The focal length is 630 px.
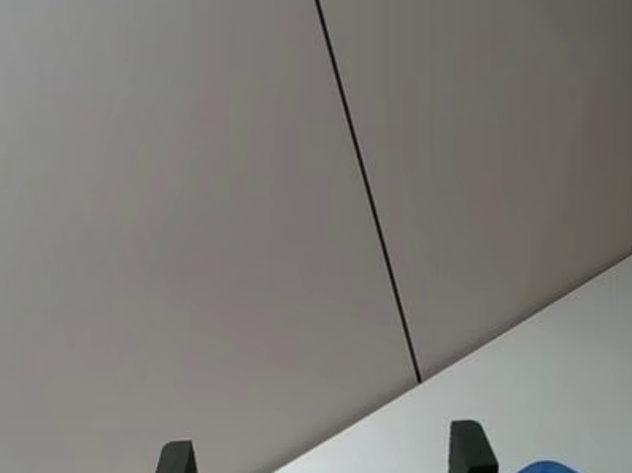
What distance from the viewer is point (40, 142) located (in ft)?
1.380

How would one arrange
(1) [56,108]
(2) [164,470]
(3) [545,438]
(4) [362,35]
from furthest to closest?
(4) [362,35]
(3) [545,438]
(1) [56,108]
(2) [164,470]

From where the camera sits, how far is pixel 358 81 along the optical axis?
1.759ft

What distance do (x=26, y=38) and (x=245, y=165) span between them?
0.178 meters

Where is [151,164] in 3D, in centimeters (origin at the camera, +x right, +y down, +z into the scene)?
(-12.1, -5.3, 46.0)

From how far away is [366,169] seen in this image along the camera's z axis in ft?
1.809

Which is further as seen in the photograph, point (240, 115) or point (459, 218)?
point (459, 218)

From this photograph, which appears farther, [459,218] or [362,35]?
[459,218]

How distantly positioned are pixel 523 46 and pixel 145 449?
0.505 metres

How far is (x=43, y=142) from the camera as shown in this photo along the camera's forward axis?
422 mm

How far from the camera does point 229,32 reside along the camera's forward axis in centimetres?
47.6

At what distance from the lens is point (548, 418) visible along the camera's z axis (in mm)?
509

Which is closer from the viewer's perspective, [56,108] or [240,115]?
[56,108]

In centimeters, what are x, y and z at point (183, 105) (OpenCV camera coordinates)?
(-9.9, -9.8, 46.6)

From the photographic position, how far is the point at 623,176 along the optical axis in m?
0.713

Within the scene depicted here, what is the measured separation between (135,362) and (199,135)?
0.180 metres

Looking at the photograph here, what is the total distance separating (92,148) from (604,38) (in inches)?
21.04

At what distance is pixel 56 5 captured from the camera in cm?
41.4

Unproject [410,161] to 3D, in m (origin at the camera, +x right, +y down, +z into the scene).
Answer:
(0.086, -0.069, 0.573)

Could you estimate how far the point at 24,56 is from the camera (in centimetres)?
40.9

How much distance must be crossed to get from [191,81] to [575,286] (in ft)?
1.589

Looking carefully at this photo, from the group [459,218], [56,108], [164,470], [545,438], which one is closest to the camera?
[164,470]
